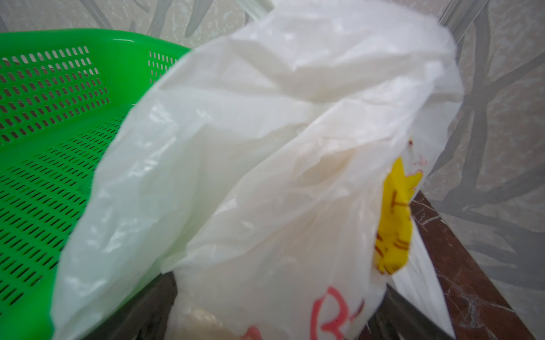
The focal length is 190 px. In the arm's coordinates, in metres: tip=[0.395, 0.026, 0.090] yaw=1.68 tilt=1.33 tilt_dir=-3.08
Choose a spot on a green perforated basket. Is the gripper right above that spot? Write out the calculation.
Green perforated basket: pixel (76, 76)
Where the gripper would land: (249, 325)
Offset right in the picture ≈ -0.251 m
Offset up in the picture ≈ 0.225 m
Picture right, in the arm's axes = (cos(yaw), sin(yaw)) = (cos(1.68), sin(1.68)) = (-0.109, 0.994)
Picture up, in the arm's axes = (-sin(yaw), cos(yaw)) = (-0.994, -0.109)
Move = offset right × picture right + offset up × picture up = -0.251 × (-0.109, 0.994) + 0.225 × (-0.994, -0.109) = (-0.196, -0.274) m
Goal = tip + move = (0.395, 0.026) + (-0.196, -0.274) = (0.199, -0.248) m
Distance to move = √((-0.196)² + (-0.274)²) = 0.337 m
Lined up (within 0.02 m)? 0.337 ≥ 0.02, so no
